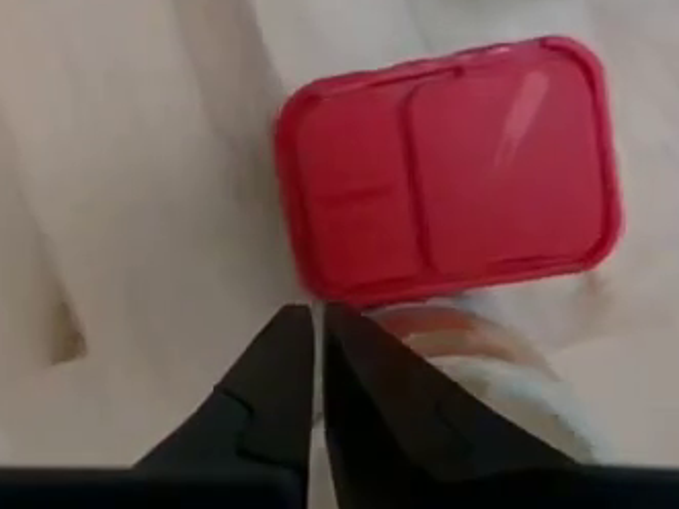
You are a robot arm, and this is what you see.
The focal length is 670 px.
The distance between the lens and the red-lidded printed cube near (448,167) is 0.132 m.
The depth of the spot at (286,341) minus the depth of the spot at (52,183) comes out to -0.127 m.
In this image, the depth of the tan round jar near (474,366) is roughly 0.113 m.
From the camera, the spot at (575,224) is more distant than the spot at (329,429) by 0.040 m.
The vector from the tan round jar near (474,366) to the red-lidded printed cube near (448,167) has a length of 0.040 m.
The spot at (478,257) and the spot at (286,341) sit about 0.060 m from each other.
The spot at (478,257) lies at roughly 0.136 m from the camera.
